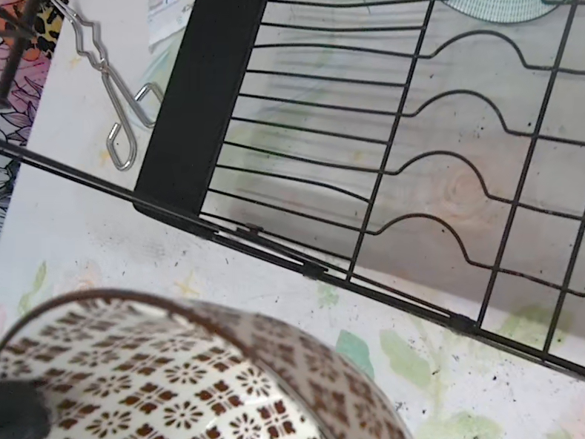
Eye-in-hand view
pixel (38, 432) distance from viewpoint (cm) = 13
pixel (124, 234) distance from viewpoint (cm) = 51
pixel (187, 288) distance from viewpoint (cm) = 44
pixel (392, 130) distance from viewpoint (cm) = 33
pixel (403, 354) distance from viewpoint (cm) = 29
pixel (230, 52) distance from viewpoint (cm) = 41
